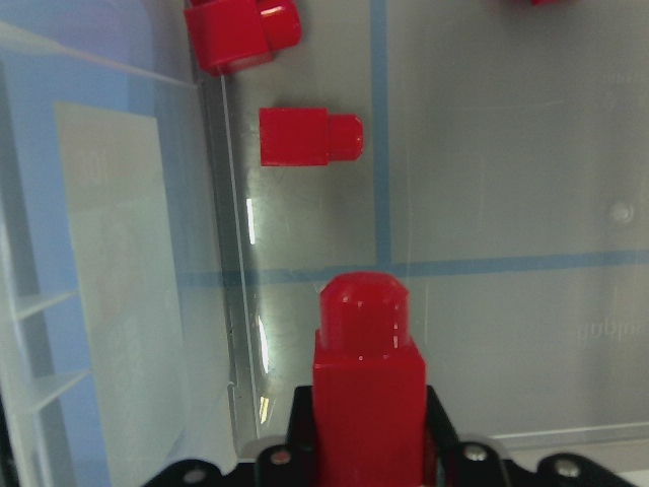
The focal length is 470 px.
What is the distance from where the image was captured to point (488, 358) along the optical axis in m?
0.322

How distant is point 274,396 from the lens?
1.053ft

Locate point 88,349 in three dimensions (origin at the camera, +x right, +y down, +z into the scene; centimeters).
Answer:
(-8.1, 3.5, 15.9)

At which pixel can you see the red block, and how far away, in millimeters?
(367, 386), 127 millimeters

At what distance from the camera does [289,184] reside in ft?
0.965

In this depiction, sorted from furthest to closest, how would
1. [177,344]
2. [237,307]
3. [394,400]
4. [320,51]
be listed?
[237,307] → [320,51] → [177,344] → [394,400]

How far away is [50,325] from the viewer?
142 mm

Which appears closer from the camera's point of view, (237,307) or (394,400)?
(394,400)

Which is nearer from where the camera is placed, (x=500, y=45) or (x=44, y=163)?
(x=44, y=163)

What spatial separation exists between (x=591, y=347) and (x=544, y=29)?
21.0 centimetres

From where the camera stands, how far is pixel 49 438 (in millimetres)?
142

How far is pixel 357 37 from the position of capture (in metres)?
0.279

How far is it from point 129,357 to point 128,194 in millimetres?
65

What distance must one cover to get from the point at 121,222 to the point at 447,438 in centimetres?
14.2

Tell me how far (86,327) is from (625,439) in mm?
363

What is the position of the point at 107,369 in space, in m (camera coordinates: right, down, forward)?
(-0.079, 0.045, 0.169)

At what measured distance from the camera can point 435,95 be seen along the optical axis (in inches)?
11.32

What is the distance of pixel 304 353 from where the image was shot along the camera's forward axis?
0.316 metres
